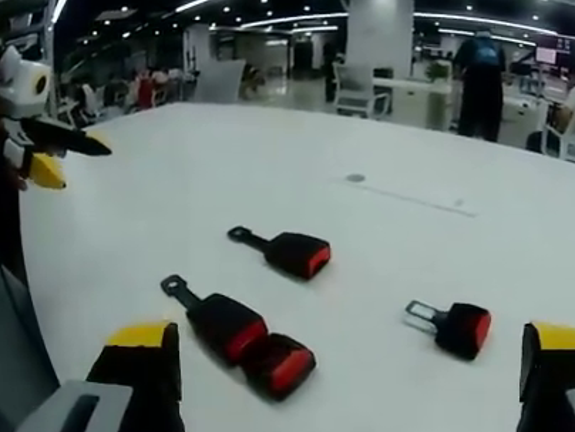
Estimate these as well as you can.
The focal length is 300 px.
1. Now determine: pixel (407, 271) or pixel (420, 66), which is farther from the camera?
Pixel (420, 66) is deeper.
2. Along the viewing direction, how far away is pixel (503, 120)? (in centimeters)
242.1 centimeters.
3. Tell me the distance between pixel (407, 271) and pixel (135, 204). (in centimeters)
About 50.6 centimeters.
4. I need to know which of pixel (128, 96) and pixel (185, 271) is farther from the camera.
The more distant is pixel (128, 96).
